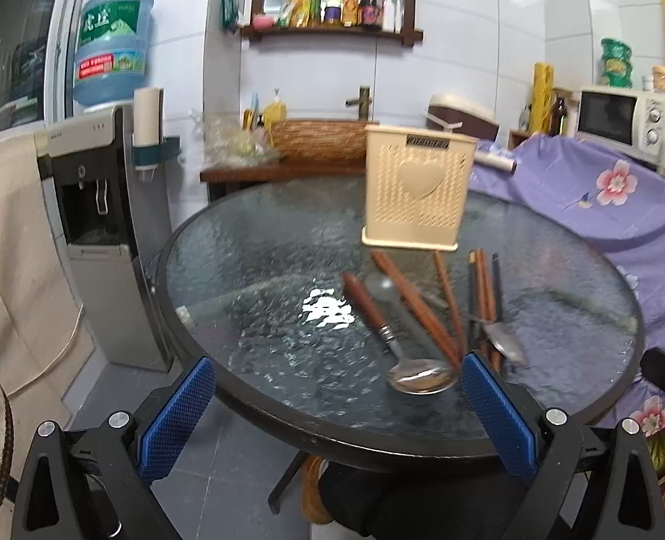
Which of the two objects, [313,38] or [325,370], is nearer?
[325,370]

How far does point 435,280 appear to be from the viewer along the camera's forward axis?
1.103ft

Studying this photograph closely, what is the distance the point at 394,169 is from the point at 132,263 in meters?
0.818

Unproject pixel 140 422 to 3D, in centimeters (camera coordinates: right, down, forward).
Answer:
(-5.4, 4.3, 6.5)

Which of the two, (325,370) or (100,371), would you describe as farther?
(100,371)

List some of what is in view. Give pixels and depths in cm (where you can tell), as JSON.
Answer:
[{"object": "sink counter", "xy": [291, 152], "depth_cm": 93.3}, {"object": "water dispenser", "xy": [102, 211]}, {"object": "purple flowered cloth", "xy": [639, 211]}, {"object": "cream perforated utensil holder", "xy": [418, 189], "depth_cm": 36.3}, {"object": "microwave", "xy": [624, 117]}, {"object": "metal spoon", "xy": [505, 343], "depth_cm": 21.6}]

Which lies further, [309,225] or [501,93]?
[501,93]

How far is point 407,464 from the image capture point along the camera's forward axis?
15.2cm

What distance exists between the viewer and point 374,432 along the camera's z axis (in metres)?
0.171

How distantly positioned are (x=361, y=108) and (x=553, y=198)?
32.01 inches

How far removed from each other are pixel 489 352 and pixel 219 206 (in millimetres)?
518

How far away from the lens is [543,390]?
18.8 cm

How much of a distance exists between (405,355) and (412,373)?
3.8 cm

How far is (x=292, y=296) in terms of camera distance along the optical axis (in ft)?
0.999

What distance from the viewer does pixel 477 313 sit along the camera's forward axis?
276 millimetres

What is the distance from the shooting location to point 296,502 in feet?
2.074

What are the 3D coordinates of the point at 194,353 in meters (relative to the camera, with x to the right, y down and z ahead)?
(-0.112, 0.068, 0.223)

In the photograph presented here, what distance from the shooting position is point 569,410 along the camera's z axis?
0.165 meters
